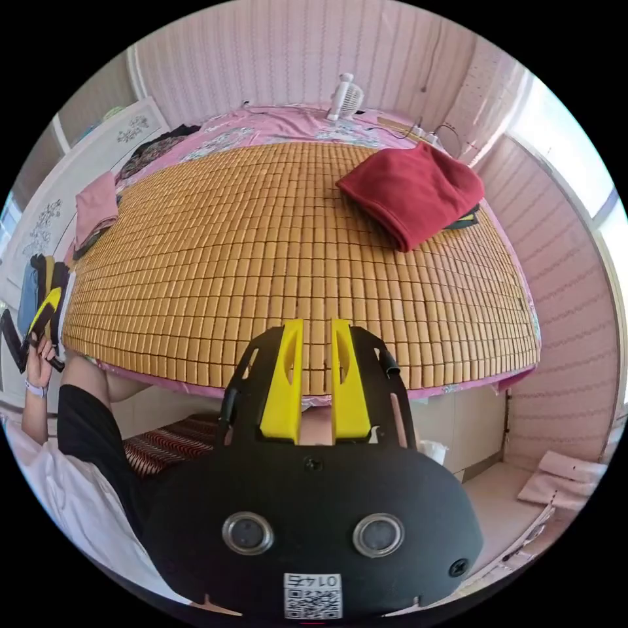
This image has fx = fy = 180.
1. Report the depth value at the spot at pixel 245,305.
Roughly 29.3 centimeters from the viewpoint.
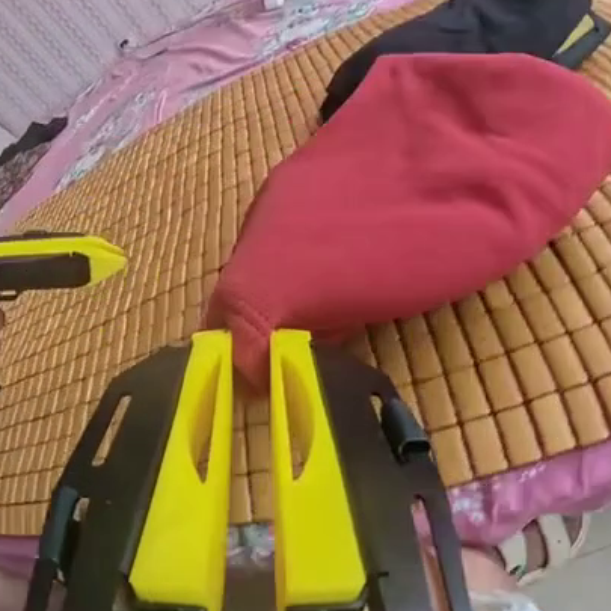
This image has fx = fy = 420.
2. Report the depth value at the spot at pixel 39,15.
Roughly 132.5 centimeters from the viewpoint.
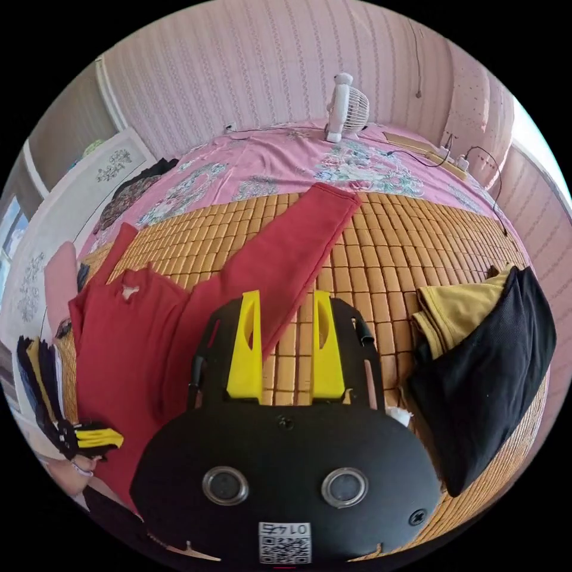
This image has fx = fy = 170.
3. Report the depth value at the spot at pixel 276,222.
Roughly 26.1 centimeters from the viewpoint.
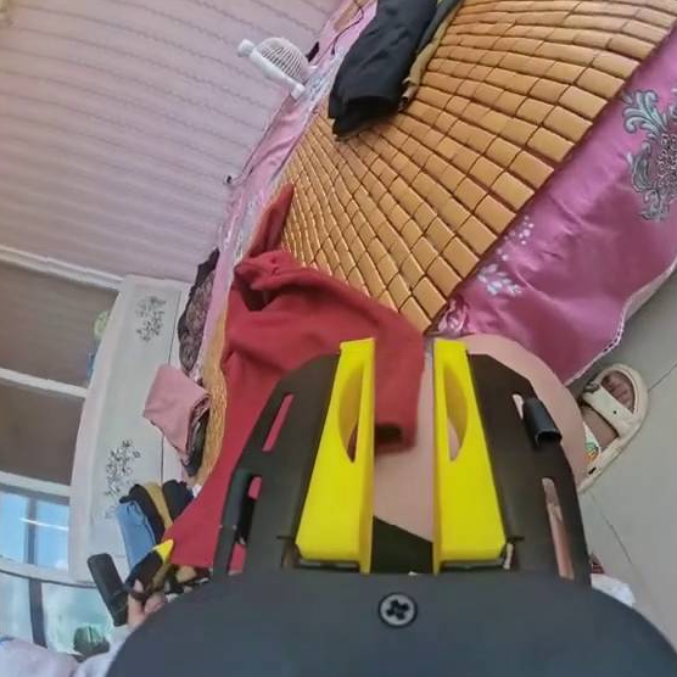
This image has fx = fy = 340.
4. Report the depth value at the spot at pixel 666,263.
Roughly 26.5 centimeters from the viewpoint.
